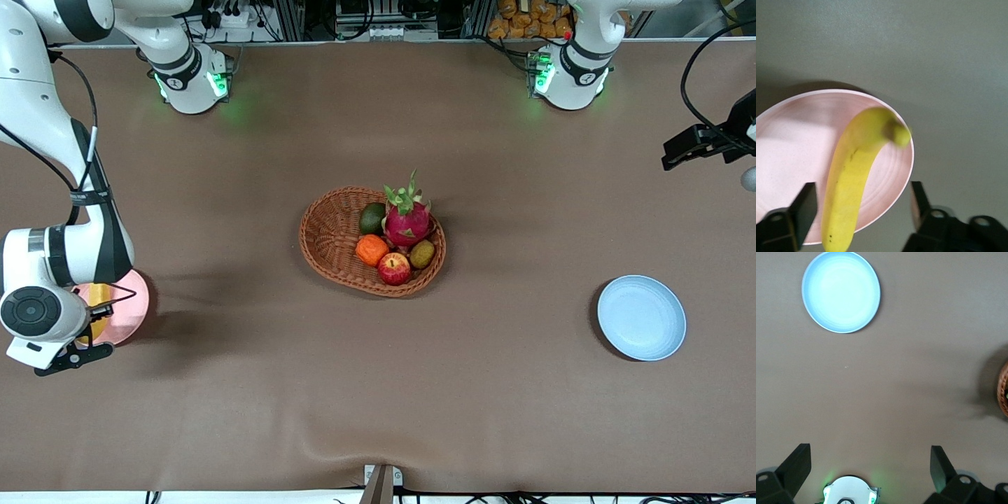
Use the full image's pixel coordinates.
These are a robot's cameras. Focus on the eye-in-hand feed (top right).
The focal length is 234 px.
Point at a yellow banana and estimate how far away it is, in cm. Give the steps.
Pixel: (856, 174)
Opposite edges: (820, 233), (890, 112)
Span in pixels = sqrt((890 - 820)**2 + (233 - 112)**2) = 140 px
Physical span ~ 14.1 cm
Distance = focal length * physical span / span in pixels = 234 * 14.1 / 140 = 23.6 cm
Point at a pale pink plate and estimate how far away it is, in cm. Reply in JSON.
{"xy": [775, 149], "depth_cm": 22.5}
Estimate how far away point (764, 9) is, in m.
0.187
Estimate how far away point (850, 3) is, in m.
0.207
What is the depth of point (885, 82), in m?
0.249
